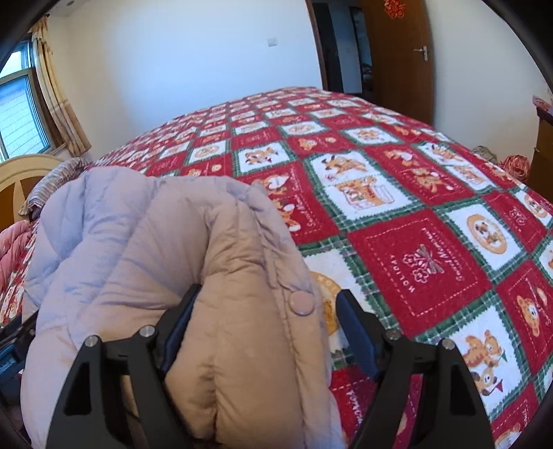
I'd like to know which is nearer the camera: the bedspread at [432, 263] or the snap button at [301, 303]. snap button
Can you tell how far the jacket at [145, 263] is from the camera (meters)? 0.107
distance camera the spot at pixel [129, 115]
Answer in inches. 56.3
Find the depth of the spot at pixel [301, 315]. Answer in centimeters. 9.7
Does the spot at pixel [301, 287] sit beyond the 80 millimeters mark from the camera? Yes.
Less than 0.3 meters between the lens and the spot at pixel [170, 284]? Yes.
